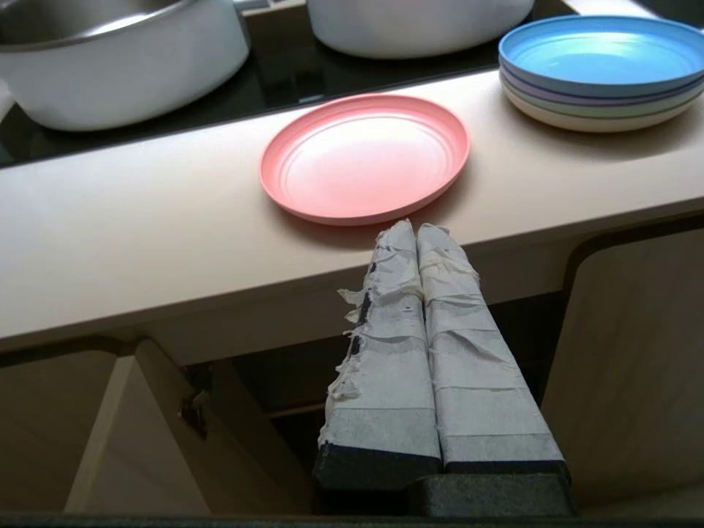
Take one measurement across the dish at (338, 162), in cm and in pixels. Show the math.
Real size ≈ 19.3 cm
Endpoints: (259, 170), (469, 149)
Apparent size = √((469 - 259)² + (170 - 149)²) = 211 px
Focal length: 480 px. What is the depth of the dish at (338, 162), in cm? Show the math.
Depth = focal length × real size / apparent size = 480 × 19.3 / 211 = 43.9 cm
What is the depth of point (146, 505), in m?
0.37
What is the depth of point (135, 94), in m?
0.53
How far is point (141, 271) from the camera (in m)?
0.40
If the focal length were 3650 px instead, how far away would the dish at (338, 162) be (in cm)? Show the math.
Depth = focal length × real size / apparent size = 3650 × 19.3 / 211 = 333.9 cm
